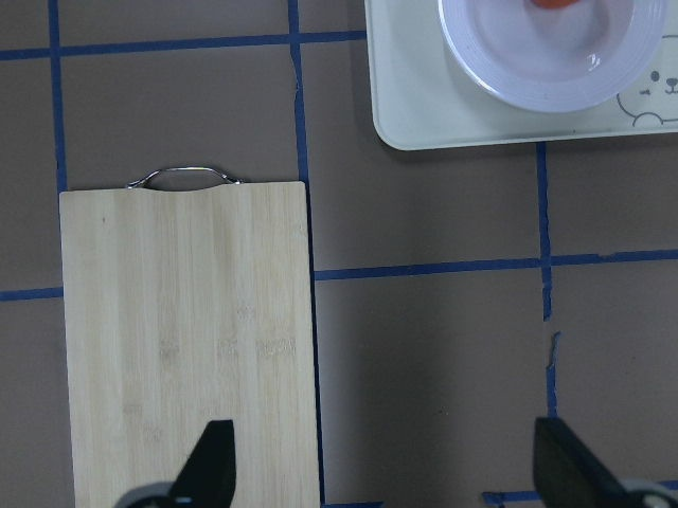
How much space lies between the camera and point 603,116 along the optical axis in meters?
0.49

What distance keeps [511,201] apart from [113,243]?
395 mm

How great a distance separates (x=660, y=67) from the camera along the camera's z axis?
19.48 inches

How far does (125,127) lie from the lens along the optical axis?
488 mm

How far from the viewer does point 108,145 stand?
0.49 m

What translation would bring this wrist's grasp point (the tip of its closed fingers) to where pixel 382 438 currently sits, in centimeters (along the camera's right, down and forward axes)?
(2.9, 12.7, 33.5)

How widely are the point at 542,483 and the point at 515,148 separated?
1.349 feet

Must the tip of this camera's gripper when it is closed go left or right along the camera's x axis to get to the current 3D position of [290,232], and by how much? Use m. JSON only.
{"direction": "left", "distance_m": 0.062}

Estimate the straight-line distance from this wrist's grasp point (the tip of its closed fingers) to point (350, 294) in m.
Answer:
0.33

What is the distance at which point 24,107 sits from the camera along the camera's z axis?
48.6cm

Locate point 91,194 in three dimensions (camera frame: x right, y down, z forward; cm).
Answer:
(-24.5, -6.1, 48.1)

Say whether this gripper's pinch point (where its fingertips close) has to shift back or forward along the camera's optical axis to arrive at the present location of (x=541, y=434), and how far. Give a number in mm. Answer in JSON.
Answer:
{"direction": "back", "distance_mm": 20}

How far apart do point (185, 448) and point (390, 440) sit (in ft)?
0.66

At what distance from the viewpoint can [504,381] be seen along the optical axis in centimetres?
49.4

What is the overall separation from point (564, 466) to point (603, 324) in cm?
42.2

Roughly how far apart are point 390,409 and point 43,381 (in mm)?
347

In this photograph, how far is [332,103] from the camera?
1.611ft

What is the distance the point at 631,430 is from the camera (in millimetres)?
497

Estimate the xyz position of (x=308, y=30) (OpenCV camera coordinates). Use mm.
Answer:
(-33, -226, 491)

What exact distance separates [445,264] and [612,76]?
0.826ft

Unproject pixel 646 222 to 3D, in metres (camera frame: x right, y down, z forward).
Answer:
(0.308, -0.034, 0.496)

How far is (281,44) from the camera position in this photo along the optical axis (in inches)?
19.28
